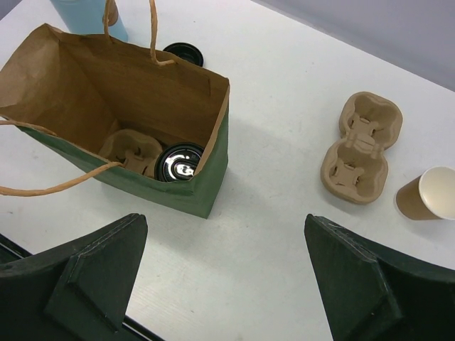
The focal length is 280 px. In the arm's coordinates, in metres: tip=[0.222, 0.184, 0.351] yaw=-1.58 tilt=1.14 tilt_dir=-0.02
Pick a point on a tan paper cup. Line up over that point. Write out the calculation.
Tan paper cup: pixel (427, 198)
Going straight down, the gripper lands at: (215, 235)
Gap right in the picture ~ 0.332 m
Gap up in the picture ~ 0.055 m
Picture right, in the arm's axes = (cos(yaw), sin(yaw)) = (cos(-1.58), sin(-1.58)) = (-0.009, -1.000)
Picture up, in the arm's axes = (-sin(yaw), cos(yaw)) = (1.000, -0.009)
Move = gap right * picture right + gap up * picture up = 0.332 * (-0.009, -1.000) + 0.055 * (1.000, -0.009) = (0.052, -0.332) m
Goal = tip + move = (0.222, 0.184) + (0.052, -0.332) = (0.274, -0.148) m
Length of the move = sqrt(0.052**2 + (-0.332)**2) = 0.336 m
Lined up to begin with (within 0.02 m)? 0.336 >= 0.02, so no
